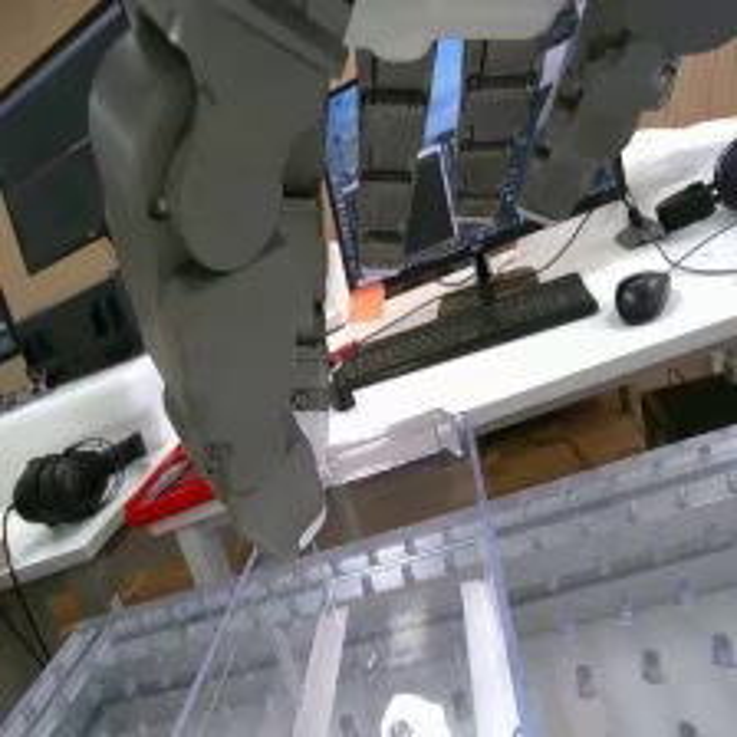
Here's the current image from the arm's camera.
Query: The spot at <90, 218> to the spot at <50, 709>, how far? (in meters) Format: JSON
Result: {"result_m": 1.037}
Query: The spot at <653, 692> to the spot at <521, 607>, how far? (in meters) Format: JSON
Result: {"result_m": 0.059}
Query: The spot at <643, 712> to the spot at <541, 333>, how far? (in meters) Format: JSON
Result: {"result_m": 0.537}
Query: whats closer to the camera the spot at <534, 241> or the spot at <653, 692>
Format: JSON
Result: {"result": "spot at <653, 692>"}
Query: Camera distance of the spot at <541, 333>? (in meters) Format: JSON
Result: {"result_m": 0.656}
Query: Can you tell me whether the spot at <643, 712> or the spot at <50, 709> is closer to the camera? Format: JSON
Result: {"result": "spot at <643, 712>"}
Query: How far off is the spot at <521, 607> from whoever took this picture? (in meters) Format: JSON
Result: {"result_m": 0.211}
